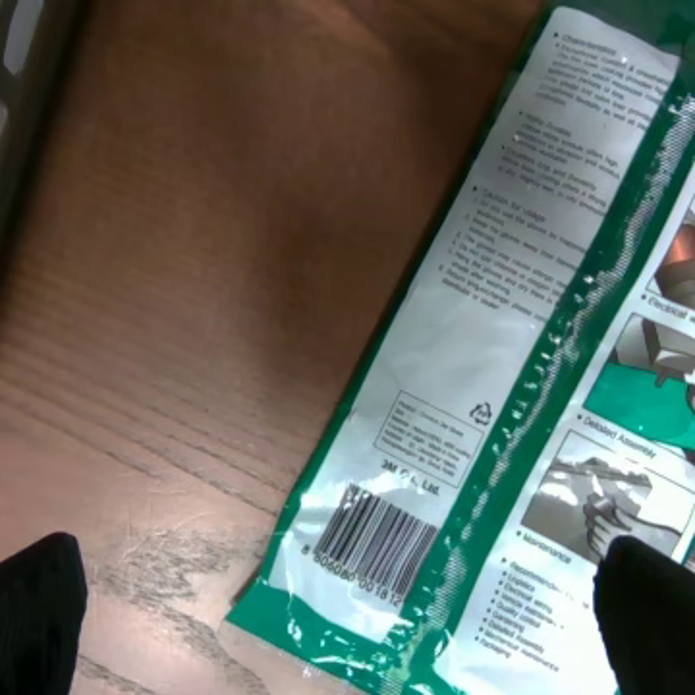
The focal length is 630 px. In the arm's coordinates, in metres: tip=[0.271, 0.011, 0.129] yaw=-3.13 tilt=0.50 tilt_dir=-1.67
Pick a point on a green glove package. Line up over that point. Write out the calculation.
Green glove package: at (690, 134)
Going straight down, the gripper lands at: (304, 463)
Gap right in the image ≈ 0.134 m
Gap up in the image ≈ 0.119 m
Image right, in the arm's axes = (cos(yaw), sin(yaw)) = (cos(-3.13), sin(-3.13)) = (-1.000, -0.012)
Image up, in the arm's axes = (-sin(yaw), cos(yaw)) = (0.012, -1.000)
Move = gap right * image right + gap up * image up = 0.134 * (-1.000, -0.012) + 0.119 * (0.012, -1.000) = (-0.133, -0.121) m
New position = tip + move = (0.271, 0.011) + (-0.133, -0.121) = (0.138, -0.110) m
Length of the move = sqrt((-0.133)^2 + (-0.121)^2) = 0.180 m
Lined up already (within 0.02 m)? 0.180 >= 0.02, so no
